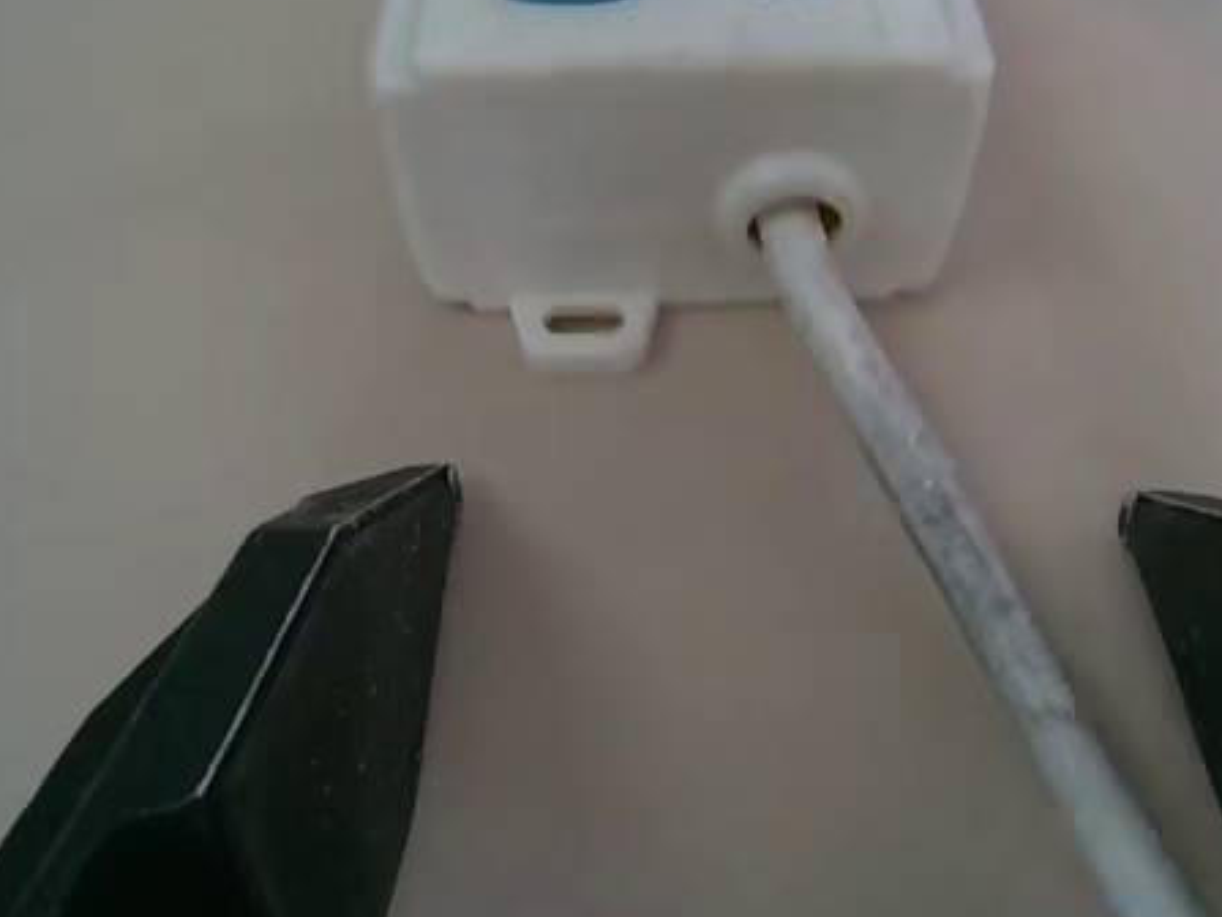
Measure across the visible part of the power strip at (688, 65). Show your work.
True size ≈ 5.4 cm
Opposite edges: (375, 65), (991, 65)
Size in the image = 991 − 375 = 616 px
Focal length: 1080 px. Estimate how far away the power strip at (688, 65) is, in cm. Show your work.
Depth = focal length × true size / size in the image = 1080 × 5.4 / 616 = 9.5 cm
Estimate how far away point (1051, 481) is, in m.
0.11
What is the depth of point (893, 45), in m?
0.09
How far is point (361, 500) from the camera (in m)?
0.08
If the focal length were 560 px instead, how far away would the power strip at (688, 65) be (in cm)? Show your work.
Depth = focal length × true size / size in the image = 560 × 5.4 / 616 = 4.9 cm
